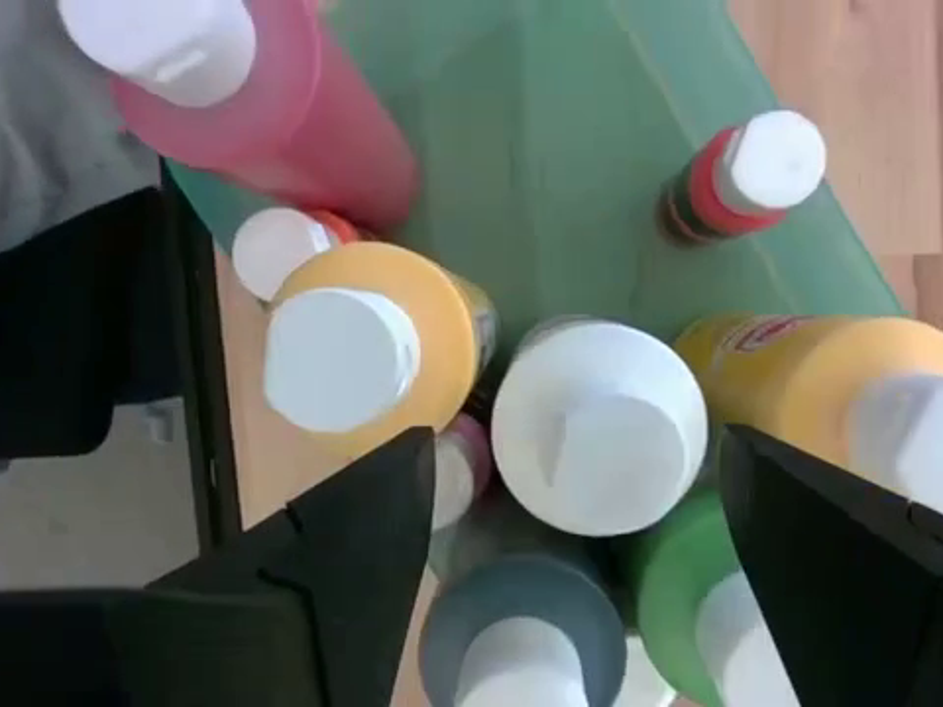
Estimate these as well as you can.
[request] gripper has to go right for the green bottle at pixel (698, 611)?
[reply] Yes
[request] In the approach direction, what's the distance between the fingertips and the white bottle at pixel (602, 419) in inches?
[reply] 0.5
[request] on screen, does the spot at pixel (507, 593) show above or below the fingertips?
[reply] Below
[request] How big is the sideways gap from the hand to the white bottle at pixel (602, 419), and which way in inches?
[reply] right by 0.1
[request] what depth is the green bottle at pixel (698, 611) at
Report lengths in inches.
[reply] 5.6
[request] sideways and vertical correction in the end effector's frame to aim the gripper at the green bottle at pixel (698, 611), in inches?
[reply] right by 1.1; down by 2.0
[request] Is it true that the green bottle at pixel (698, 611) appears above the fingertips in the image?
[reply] No
